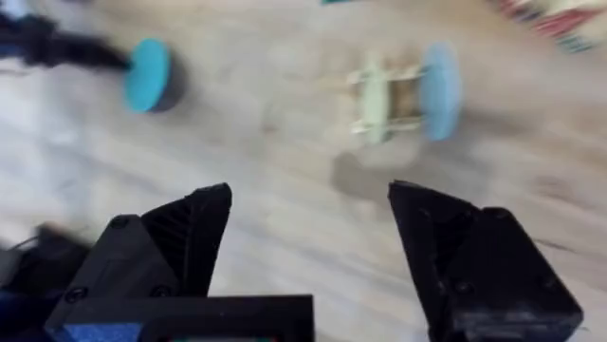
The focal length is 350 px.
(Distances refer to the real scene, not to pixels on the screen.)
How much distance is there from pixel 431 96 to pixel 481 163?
11.8 cm

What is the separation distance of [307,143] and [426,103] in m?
0.171

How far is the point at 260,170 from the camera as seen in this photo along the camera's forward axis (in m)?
0.523

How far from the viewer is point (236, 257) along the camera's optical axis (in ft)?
1.785

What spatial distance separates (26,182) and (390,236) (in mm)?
629

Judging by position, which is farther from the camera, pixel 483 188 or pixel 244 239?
pixel 244 239

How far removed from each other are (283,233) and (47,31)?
41.4 cm

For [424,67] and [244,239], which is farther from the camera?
[244,239]

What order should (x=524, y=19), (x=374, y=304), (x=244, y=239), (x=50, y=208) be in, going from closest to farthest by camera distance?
(x=524, y=19) < (x=374, y=304) < (x=244, y=239) < (x=50, y=208)

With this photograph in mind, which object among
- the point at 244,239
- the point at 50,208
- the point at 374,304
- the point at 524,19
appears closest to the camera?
the point at 524,19

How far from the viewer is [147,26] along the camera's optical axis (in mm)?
537

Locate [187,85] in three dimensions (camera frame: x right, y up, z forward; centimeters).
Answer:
(-18.5, 12.3, 53.3)

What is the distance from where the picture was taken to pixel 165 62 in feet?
1.727

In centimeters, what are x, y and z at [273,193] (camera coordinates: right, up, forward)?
(-5.1, -4.1, 52.2)

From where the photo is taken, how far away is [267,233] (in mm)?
529

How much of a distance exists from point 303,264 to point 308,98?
0.810 ft

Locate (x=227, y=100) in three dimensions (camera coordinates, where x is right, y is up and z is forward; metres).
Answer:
(-0.121, 0.099, 0.523)

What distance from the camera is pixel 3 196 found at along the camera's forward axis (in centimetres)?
62.4

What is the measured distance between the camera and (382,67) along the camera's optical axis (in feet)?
1.564

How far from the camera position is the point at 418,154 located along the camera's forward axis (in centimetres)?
47.6

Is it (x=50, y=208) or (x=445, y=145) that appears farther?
(x=50, y=208)

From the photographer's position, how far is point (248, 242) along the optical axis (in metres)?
0.538

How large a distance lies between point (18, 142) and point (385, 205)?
0.632m
